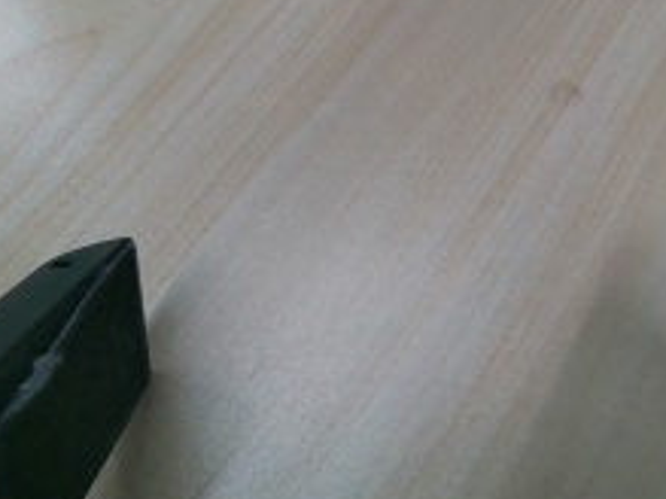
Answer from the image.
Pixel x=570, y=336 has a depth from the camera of 4 inches.
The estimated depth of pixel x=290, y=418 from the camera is 4 inches.
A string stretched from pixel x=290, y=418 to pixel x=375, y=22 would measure 3 inches.
